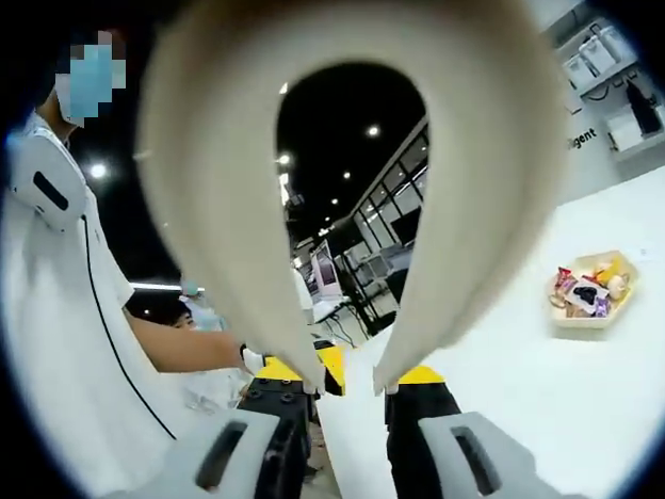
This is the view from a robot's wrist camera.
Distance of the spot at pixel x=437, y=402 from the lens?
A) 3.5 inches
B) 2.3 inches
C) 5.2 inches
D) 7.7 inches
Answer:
B) 2.3 inches
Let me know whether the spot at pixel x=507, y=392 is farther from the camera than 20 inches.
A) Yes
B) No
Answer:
B) No
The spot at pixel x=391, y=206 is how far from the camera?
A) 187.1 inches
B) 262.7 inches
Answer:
A) 187.1 inches
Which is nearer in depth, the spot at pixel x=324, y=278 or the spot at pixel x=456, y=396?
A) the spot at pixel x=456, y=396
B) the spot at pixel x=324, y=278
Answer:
A) the spot at pixel x=456, y=396
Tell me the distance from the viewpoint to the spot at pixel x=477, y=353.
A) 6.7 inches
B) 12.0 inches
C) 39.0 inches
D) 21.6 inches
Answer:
B) 12.0 inches
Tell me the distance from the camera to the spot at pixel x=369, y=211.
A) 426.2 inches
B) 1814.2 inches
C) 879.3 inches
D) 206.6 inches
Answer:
D) 206.6 inches
